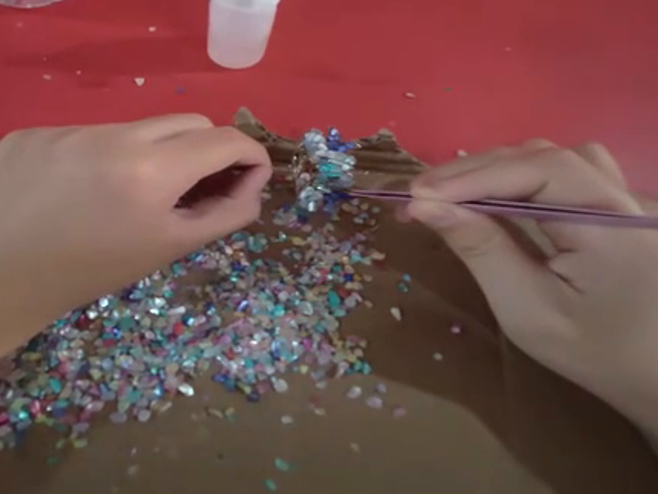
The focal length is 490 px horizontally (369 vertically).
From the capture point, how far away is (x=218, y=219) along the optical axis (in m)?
0.176

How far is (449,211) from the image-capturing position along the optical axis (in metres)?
0.169

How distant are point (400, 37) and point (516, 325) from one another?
7.22 inches

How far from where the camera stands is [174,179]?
5.82 inches

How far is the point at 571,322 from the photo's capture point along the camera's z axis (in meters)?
0.172

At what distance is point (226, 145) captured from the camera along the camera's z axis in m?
0.163

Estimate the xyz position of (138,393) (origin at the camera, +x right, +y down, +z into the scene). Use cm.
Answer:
(-7.0, 6.9, 19.2)

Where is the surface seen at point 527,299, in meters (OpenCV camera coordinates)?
(0.057, 0.018, 0.173)

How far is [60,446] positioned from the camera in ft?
0.605

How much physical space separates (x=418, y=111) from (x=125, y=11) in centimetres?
16.9

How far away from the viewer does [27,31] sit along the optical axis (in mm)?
197

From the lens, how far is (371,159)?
22.6 centimetres

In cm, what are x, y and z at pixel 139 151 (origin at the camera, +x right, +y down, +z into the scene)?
(-5.7, -3.7, 13.8)

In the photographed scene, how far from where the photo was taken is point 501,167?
156 mm
